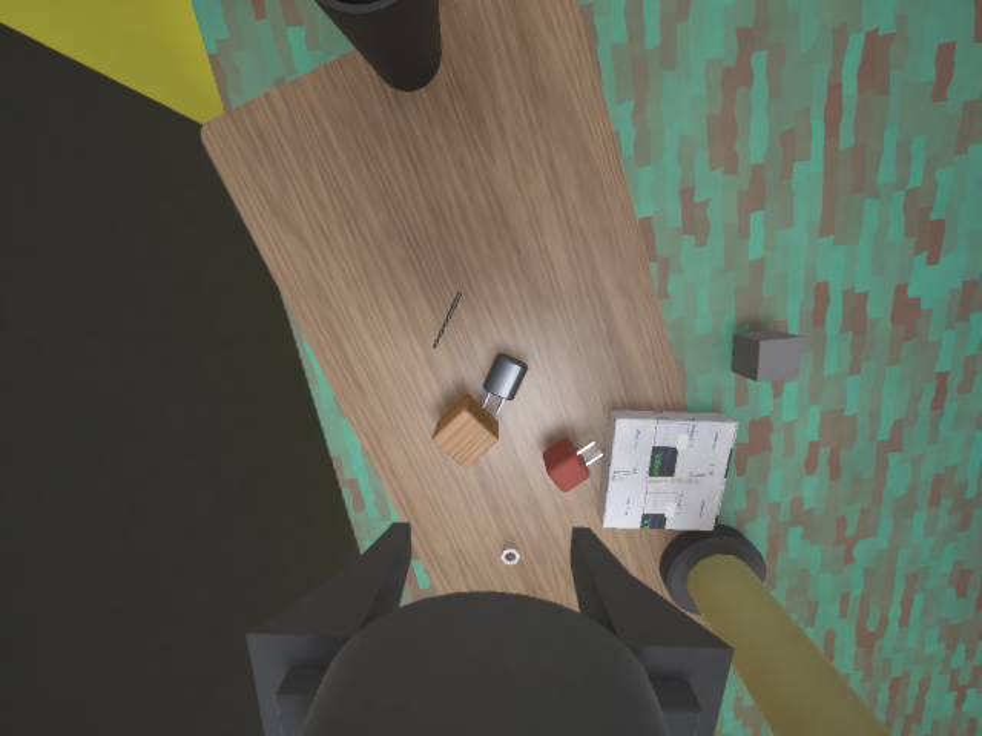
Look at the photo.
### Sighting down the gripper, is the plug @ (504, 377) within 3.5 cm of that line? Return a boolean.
True

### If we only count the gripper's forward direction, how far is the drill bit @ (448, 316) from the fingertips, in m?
Approximately 0.182 m

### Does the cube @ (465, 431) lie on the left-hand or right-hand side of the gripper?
Left

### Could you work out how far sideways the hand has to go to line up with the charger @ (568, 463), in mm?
58 mm to the right

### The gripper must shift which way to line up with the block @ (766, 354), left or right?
Right

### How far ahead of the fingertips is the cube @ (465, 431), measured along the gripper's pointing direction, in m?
Approximately 0.149 m

